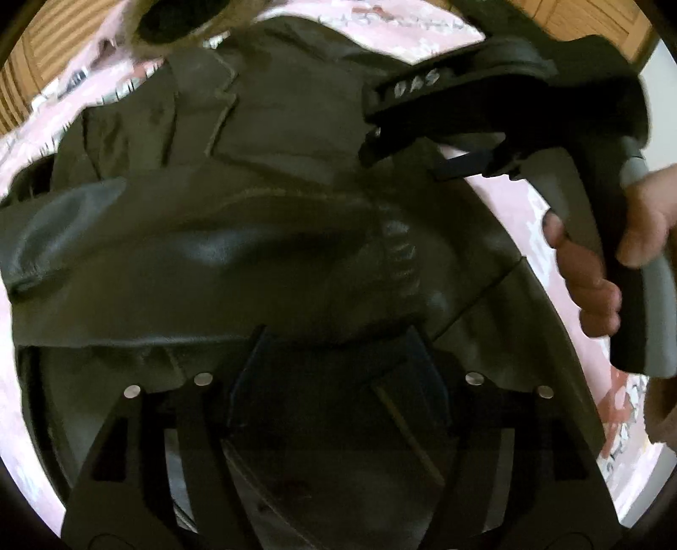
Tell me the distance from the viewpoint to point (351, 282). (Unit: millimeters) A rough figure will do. 195
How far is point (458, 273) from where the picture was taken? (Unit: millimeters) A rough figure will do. 210
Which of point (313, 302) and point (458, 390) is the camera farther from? point (313, 302)
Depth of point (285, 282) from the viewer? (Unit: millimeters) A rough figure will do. 186
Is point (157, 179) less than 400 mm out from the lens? yes
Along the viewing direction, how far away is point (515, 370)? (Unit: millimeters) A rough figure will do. 179
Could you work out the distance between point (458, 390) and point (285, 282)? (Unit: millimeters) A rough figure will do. 141
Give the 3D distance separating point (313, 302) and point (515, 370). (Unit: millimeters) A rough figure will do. 187
